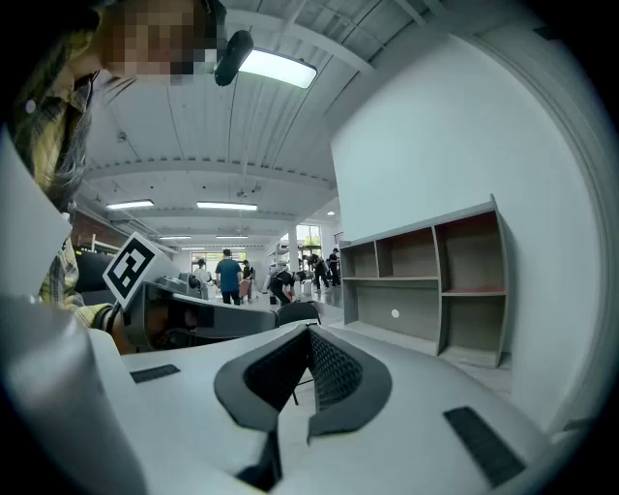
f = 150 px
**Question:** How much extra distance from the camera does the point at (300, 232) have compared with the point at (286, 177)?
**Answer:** Around 1.83 m, I think.

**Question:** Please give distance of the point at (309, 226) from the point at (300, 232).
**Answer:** Somewhere around 0.31 m.

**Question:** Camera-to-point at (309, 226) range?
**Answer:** 4.30 m.

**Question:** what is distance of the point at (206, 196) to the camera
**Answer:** The camera is 2.73 m from the point at (206, 196).

